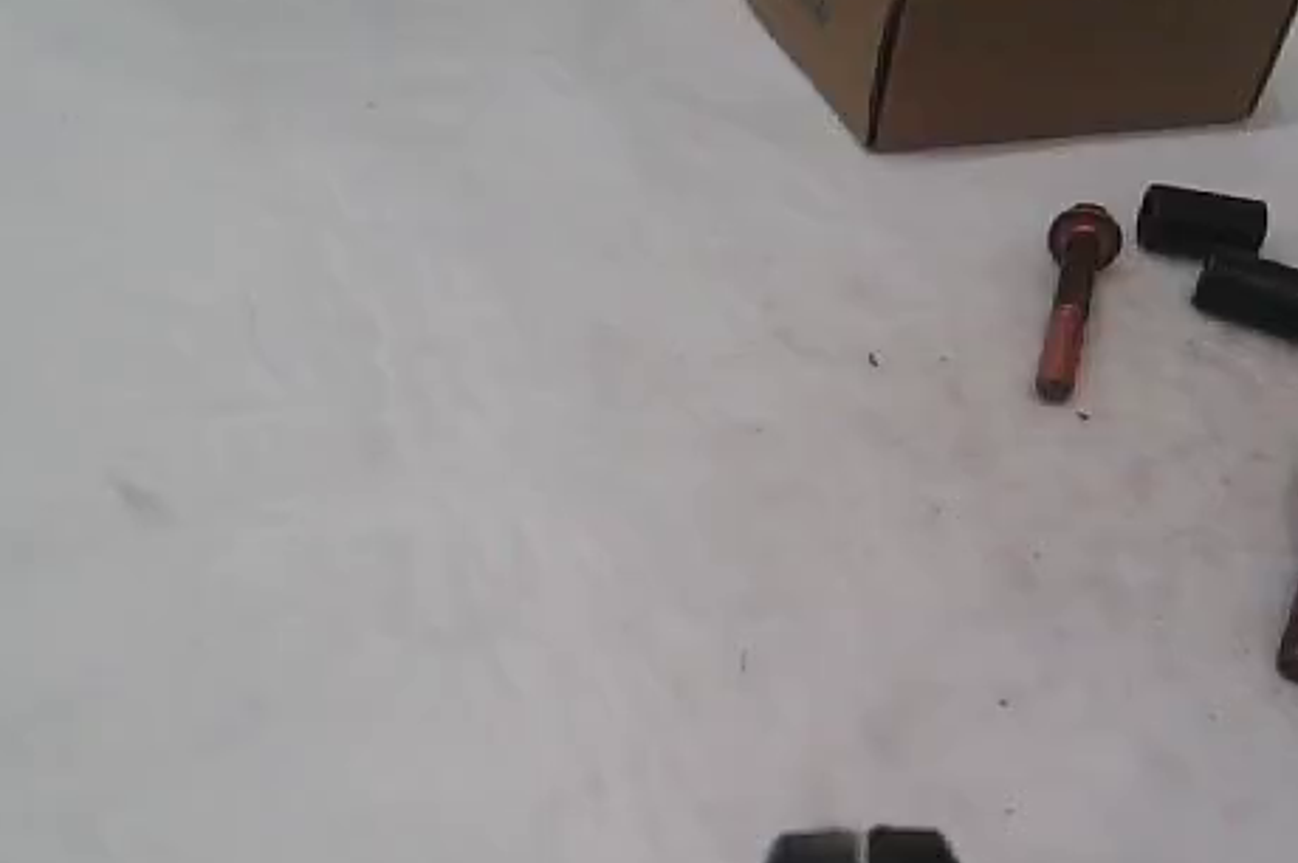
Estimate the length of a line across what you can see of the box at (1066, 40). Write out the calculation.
Physical span ≈ 15.2 cm
Opposite edges: (777, 40), (1282, 40)
Span in pixels = 1282 - 777 = 505 px
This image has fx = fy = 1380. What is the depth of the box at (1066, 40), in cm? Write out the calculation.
Depth = focal length × physical span / span in pixels = 1380 × 15.2 / 505 = 41.5 cm
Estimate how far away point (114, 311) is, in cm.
29.1
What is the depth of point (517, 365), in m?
0.296
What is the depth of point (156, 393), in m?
0.278
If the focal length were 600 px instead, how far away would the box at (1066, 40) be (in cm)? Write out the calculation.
Depth = focal length × physical span / span in pixels = 600 × 15.2 / 505 = 18.1 cm
